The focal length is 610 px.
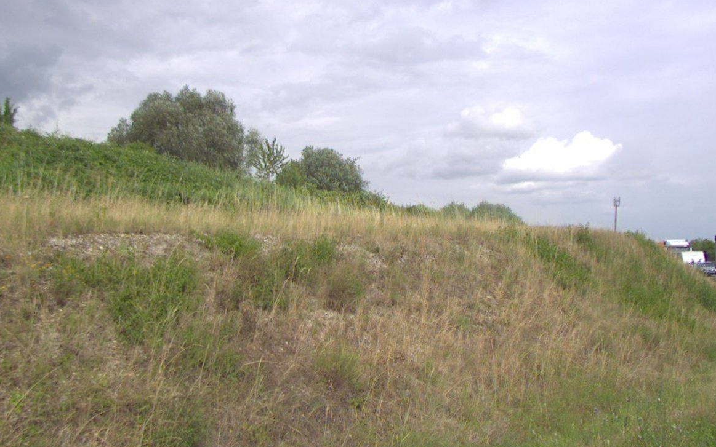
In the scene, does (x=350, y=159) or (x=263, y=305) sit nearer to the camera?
(x=263, y=305)

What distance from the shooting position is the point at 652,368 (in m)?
11.1

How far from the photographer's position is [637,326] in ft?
43.3

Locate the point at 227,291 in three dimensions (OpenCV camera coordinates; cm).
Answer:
(-158, 80, 728)

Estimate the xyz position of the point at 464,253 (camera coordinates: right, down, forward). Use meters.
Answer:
(2.13, 0.59, 12.47)

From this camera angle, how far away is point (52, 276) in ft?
20.1

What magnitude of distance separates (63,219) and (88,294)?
8.50 ft

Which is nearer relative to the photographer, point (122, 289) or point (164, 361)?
point (164, 361)

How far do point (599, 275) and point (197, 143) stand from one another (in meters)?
53.4

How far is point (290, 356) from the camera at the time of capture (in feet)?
22.3

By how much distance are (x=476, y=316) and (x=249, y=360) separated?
4842mm

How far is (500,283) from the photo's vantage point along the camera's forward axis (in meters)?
11.9

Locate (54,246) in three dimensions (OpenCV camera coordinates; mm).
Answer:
(-3406, 247, 6643)

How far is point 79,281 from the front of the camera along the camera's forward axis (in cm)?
617

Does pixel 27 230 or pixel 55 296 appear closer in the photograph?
pixel 55 296

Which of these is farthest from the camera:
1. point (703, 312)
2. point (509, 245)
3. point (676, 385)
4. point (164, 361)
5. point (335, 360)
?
point (703, 312)

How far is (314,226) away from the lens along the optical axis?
34.5ft

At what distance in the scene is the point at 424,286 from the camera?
1007 centimetres

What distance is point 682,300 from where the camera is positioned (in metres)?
17.4

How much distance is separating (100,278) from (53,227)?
1838mm

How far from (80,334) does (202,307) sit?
1484mm

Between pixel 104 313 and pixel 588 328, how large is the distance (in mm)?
9040

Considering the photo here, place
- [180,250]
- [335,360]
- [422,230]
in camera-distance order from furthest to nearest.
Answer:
[422,230]
[180,250]
[335,360]
